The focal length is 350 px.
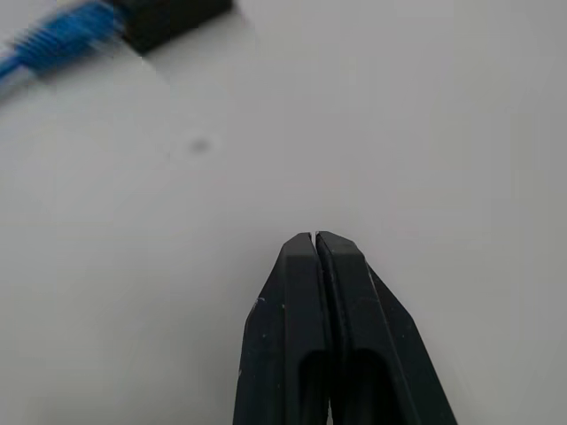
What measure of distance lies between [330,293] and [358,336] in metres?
0.011

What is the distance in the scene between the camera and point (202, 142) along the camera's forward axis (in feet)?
0.422

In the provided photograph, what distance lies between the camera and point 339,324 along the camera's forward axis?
0.063 meters

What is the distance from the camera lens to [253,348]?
5.9 cm

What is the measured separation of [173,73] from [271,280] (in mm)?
111

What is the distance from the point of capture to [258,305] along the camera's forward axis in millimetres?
66

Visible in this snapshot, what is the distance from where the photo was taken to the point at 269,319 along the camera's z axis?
64mm

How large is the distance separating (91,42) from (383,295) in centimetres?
14.5

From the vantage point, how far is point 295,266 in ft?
0.237

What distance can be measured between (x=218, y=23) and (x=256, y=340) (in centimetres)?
14.9

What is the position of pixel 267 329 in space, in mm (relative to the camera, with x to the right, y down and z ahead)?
(-2, 21, 62)

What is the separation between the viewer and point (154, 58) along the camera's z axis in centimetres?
14.7

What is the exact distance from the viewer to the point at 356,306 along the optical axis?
64 mm

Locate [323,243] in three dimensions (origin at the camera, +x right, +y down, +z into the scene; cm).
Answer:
(1.0, 0.7, 8.2)

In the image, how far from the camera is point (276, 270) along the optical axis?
7.4 cm

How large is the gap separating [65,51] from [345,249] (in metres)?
0.134

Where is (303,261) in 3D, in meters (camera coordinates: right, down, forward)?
(0.005, 0.010, 0.073)
